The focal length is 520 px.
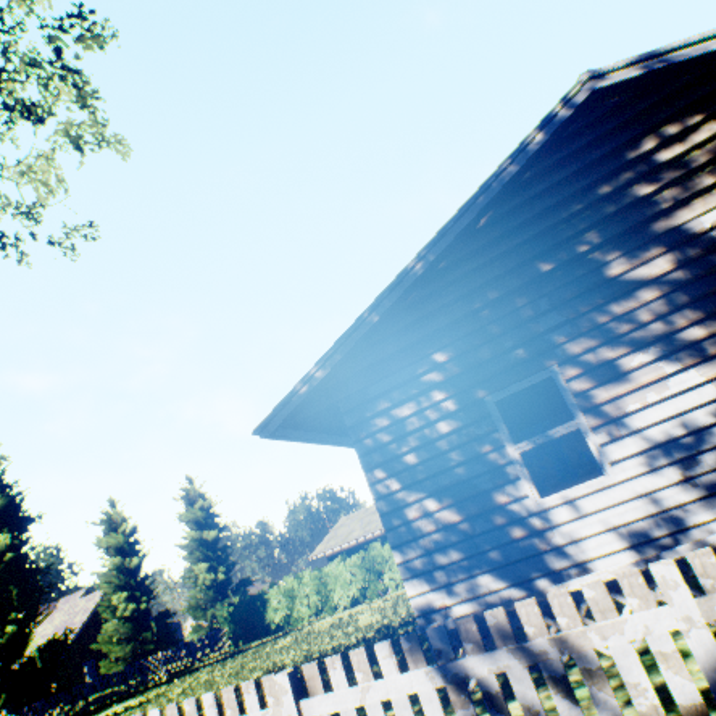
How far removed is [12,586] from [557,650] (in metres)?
28.2

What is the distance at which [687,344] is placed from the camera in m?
6.28

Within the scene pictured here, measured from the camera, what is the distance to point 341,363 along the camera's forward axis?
26.5 feet

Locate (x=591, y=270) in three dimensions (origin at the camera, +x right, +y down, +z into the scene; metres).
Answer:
(3.08, -1.15, 6.93)

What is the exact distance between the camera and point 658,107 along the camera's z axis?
6.99m

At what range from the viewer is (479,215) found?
288 inches

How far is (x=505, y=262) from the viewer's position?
745 centimetres

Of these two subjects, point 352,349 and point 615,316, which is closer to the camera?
point 615,316

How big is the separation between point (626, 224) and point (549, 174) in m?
1.31

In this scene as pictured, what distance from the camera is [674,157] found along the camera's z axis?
22.2 ft

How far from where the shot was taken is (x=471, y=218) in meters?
7.25

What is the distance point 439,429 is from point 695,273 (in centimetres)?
372

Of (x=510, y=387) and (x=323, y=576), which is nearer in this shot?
(x=510, y=387)

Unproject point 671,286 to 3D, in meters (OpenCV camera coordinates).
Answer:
(3.87, -0.87, 6.48)

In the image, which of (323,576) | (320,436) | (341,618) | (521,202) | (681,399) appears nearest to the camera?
(681,399)

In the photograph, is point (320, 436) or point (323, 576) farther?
point (323, 576)

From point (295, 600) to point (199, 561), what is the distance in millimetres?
9382

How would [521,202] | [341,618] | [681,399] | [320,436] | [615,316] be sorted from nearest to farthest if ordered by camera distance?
[681,399], [615,316], [521,202], [320,436], [341,618]

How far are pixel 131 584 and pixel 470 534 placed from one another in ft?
97.5

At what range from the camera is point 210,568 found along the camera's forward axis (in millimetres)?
36691

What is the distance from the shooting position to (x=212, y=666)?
23.8m

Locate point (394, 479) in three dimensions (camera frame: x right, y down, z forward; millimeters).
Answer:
(526, 1791, 7500)

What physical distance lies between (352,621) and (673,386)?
721 inches
